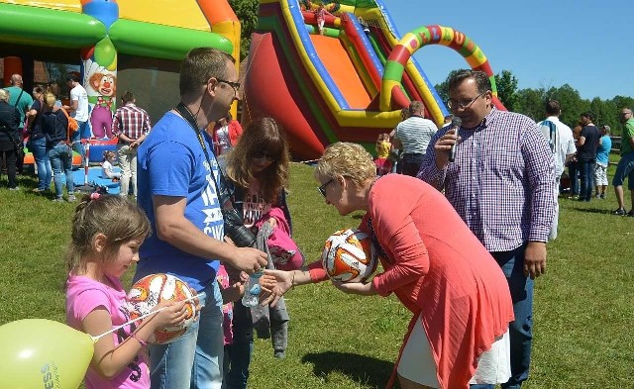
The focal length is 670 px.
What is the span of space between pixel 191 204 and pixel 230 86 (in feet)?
1.72

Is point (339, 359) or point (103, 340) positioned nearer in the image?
point (103, 340)

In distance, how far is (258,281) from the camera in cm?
312

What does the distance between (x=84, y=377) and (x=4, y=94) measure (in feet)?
32.0

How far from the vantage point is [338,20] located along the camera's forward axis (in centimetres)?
1784

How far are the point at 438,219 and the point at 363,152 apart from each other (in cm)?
44

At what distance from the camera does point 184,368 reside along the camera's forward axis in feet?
9.15

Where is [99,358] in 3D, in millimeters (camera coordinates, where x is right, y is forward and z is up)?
(-735, 2264, -556)

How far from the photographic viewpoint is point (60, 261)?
7.13 meters

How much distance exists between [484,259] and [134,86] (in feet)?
38.9

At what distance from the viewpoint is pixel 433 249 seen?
2.85 metres

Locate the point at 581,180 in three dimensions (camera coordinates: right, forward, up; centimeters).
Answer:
(600, 1516, 31)

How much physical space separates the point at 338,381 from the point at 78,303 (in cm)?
271

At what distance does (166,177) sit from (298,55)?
1391 cm

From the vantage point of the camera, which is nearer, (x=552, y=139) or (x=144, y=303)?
(x=144, y=303)

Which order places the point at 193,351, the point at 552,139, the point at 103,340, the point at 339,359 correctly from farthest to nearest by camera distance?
the point at 552,139
the point at 339,359
the point at 193,351
the point at 103,340

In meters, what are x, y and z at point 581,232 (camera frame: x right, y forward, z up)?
(4.28, 10.82, -0.61)

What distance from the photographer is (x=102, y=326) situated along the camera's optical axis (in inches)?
89.9

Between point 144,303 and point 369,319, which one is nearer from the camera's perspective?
point 144,303

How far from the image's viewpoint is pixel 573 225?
11.5 metres

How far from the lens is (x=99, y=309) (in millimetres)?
2295

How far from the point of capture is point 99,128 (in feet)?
42.3

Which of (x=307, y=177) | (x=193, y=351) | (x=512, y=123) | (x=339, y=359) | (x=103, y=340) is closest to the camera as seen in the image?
(x=103, y=340)
